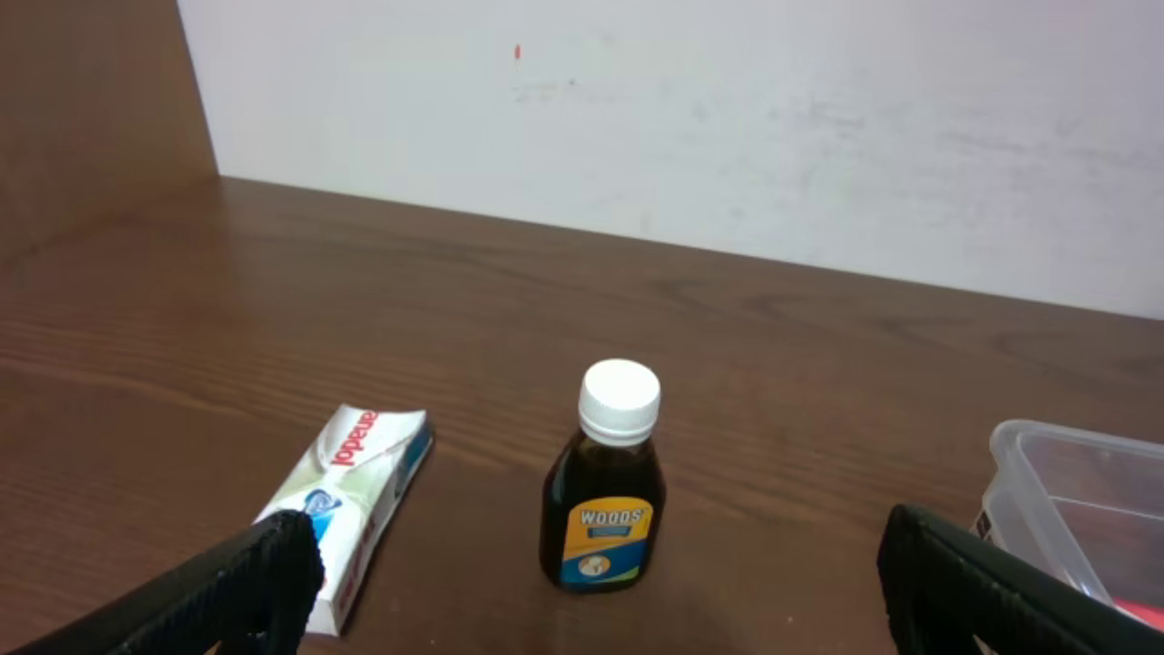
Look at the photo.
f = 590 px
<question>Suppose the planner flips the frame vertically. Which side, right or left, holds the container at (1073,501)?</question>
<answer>right</answer>
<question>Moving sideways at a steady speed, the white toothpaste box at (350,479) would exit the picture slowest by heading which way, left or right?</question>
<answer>right</answer>
